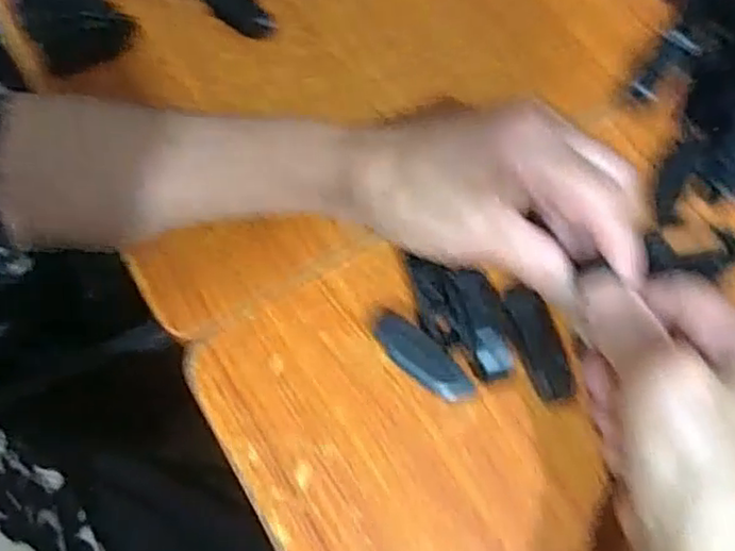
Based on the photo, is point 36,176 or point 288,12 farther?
point 288,12

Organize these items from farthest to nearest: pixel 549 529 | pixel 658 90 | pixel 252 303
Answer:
pixel 658 90 → pixel 252 303 → pixel 549 529

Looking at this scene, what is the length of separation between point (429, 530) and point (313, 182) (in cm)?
16.3

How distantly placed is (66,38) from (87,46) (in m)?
0.01

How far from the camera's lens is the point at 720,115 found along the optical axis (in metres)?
0.36

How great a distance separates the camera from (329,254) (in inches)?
13.87

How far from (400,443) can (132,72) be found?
25.6cm

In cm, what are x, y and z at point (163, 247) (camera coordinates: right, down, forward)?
(-10.5, -1.4, 35.1)

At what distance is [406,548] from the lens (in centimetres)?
30.5

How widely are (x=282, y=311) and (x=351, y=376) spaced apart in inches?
1.85

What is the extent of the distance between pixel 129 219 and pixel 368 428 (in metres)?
0.15

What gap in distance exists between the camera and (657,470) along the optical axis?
242 millimetres

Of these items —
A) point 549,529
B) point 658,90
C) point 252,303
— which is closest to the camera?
point 549,529

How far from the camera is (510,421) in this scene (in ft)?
1.05

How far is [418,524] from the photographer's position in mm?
308

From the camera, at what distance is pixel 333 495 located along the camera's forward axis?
310 mm

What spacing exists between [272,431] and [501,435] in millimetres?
105

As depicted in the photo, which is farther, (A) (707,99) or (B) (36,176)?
(A) (707,99)

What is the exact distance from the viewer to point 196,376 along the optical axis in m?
0.33

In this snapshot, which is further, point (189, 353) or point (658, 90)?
point (658, 90)

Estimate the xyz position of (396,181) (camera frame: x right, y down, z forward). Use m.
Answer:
(0.012, -0.040, 0.299)

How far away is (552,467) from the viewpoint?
317 millimetres

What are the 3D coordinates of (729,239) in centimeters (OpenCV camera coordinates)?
(18.1, -1.8, 35.9)
